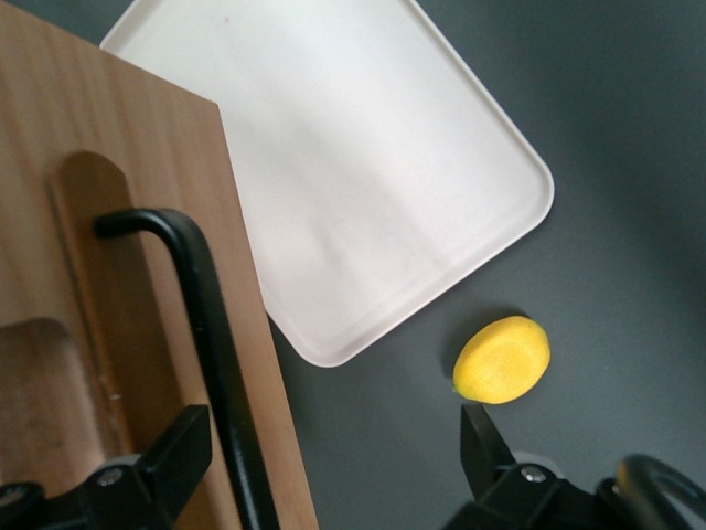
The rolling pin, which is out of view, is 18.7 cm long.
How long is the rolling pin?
The rolling pin is 18.7 cm long.
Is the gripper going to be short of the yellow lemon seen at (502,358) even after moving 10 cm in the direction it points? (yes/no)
yes
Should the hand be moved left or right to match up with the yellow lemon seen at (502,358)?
Right.
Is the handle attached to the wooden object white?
No, the handle on the wooden object is black.
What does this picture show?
It shows a lemon and a white tray on a dark grey surface, beside a wooden object with a black handle, seen from above a black gripper.
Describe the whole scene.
A white tray with rounded corners lies on a dark grey surface, with a yellow lemon near it. On the left is a wooden object with recessed areas and a black handle. Black gripper parts reach in from the bottom edge.
